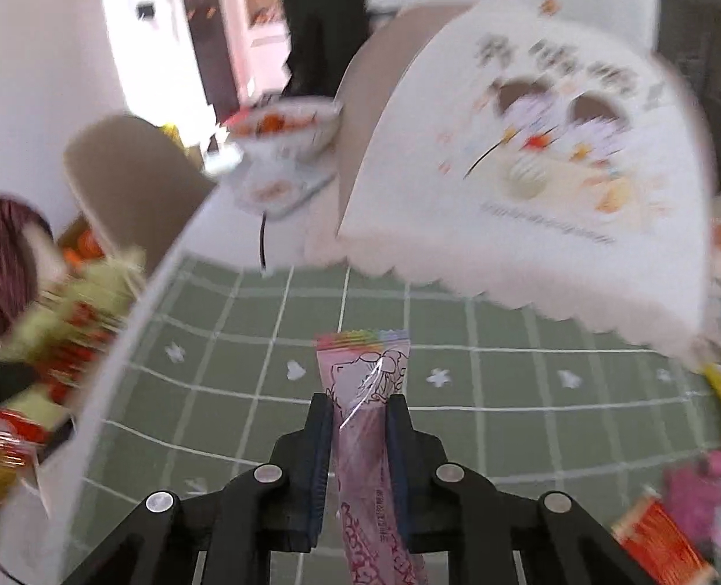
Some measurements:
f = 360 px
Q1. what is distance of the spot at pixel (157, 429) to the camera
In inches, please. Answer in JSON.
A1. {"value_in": 8.2}

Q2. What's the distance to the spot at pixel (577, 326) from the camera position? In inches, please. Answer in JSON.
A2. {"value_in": 9.8}

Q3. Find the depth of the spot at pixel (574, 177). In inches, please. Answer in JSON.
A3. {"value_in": 9.6}

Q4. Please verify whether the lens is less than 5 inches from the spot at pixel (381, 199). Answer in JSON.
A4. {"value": false}

